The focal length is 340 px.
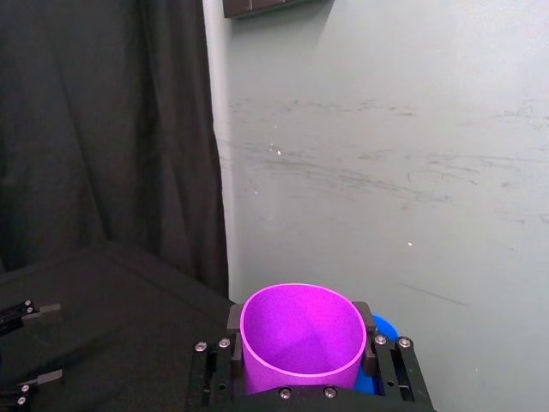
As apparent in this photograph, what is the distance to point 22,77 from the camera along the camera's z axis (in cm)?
62.9

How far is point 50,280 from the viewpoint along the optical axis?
645 millimetres

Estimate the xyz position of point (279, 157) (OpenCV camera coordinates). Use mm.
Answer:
(13, -116, 799)

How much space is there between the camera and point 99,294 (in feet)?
1.942

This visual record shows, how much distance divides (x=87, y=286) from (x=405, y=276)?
23.79 inches

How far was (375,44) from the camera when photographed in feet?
1.883

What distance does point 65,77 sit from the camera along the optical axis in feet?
2.185

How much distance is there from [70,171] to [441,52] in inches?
29.07

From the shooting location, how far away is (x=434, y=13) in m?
0.502

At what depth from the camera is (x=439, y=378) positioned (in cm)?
67.6

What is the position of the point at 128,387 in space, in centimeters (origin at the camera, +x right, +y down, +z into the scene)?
(-17.5, 21.8, 40.3)

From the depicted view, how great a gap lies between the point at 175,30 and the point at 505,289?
83.8 cm

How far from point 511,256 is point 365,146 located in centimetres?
29.9

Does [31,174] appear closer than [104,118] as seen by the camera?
Yes

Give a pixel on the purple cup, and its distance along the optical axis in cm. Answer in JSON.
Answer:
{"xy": [300, 337], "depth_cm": 16.7}

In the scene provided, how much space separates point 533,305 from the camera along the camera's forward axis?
524 mm

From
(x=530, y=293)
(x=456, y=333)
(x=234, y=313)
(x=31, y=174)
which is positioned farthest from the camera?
(x=31, y=174)

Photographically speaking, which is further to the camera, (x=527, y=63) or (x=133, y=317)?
(x=133, y=317)
